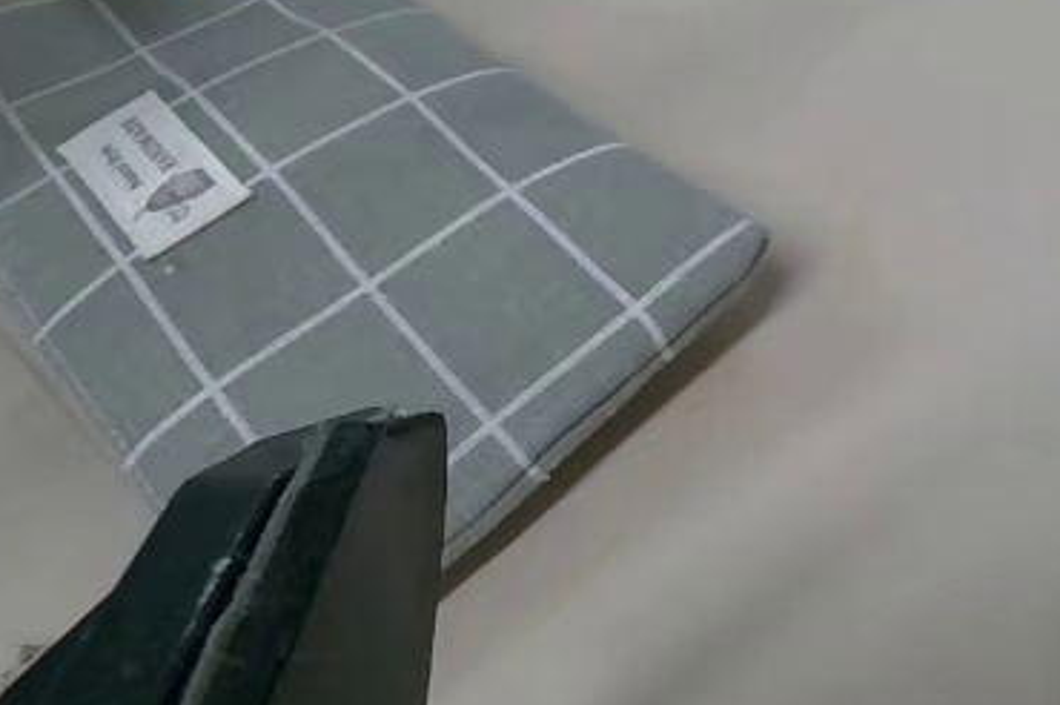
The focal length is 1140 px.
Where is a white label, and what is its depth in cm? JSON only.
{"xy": [150, 170], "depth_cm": 24.4}
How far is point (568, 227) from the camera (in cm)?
22.3
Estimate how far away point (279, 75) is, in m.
0.262
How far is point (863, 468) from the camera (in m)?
0.204
